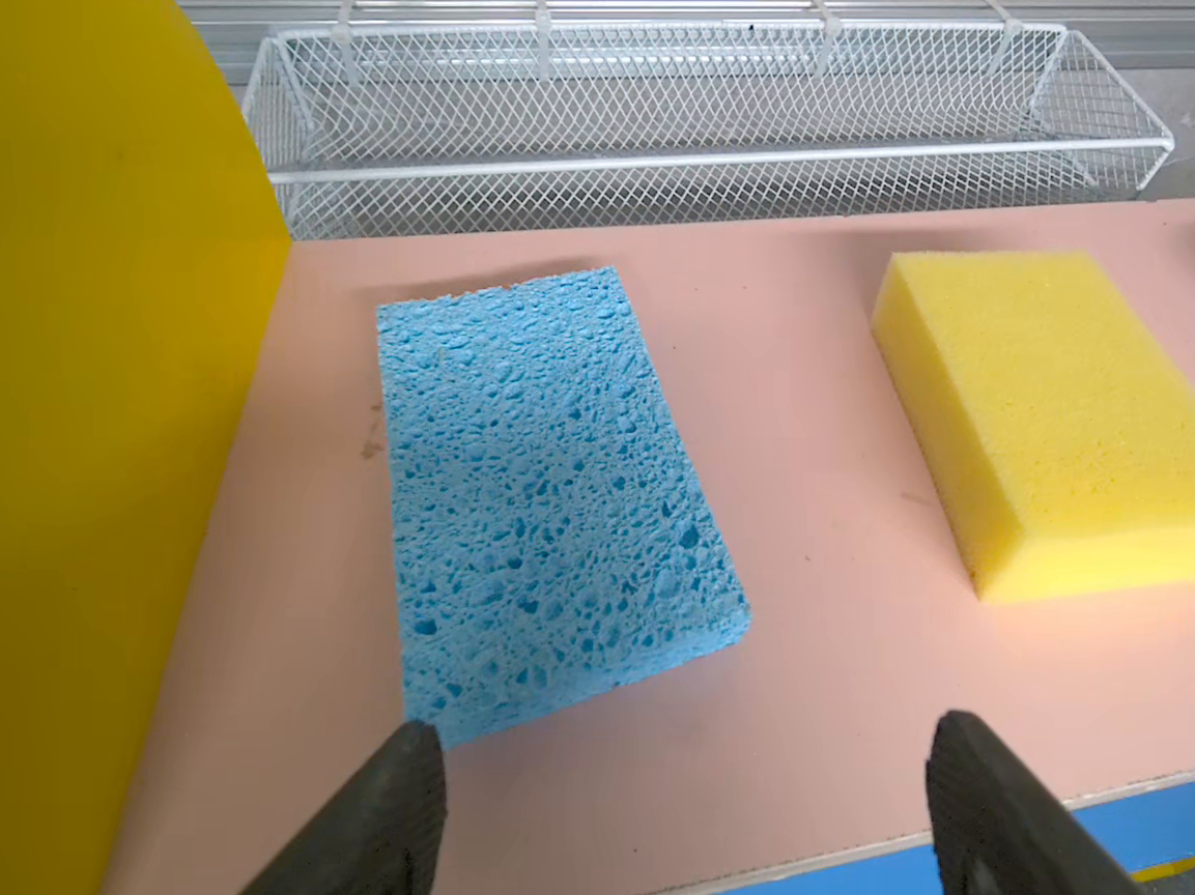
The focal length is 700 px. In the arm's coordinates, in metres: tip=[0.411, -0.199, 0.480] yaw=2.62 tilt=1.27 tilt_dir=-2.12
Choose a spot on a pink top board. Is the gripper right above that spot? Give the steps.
Pink top board: at (748, 764)
Where the gripper would land: (668, 874)
Offset right in the picture ≈ 0.017 m
Offset up in the picture ≈ 0.019 m
Picture right, in the arm's axes = (cos(yaw), sin(yaw)) = (cos(2.62), sin(2.62)) = (-0.867, 0.498)
Picture up, in the arm's axes = (-sin(yaw), cos(yaw)) = (-0.498, -0.867)
Move = offset right × picture right + offset up × picture up = 0.017 × (-0.867, 0.498) + 0.019 × (-0.498, -0.867) = (-0.024, -0.008) m
Target = tip + move = (0.411, -0.199) + (-0.024, -0.008) = (0.387, -0.207) m
Distance to move = √((-0.024)² + (-0.008)²) = 0.025 m
Lined up (within 0.02 m)? 0.025 ≥ 0.02, so no
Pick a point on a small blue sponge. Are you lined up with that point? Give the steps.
Small blue sponge: at (569, 583)
Where the gripper would land: (668, 874)
Offset right in the picture ≈ -0.024 m
Offset up in the picture ≈ 0.048 m
Picture right, in the arm's axes = (cos(yaw), sin(yaw)) = (cos(2.62), sin(2.62)) = (-0.867, 0.498)
Picture up, in the arm's axes = (-sin(yaw), cos(yaw)) = (-0.498, -0.867)
Move = offset right × picture right + offset up × picture up = -0.024 × (-0.867, 0.498) + 0.048 × (-0.498, -0.867) = (-0.003, -0.054) m
Target = tip + move = (0.411, -0.199) + (-0.003, -0.054) = (0.408, -0.253) m
Distance to move = √((-0.003)² + (-0.054)²) = 0.054 m
Lined up (within 0.02 m)? 0.054 ≥ 0.02, so no
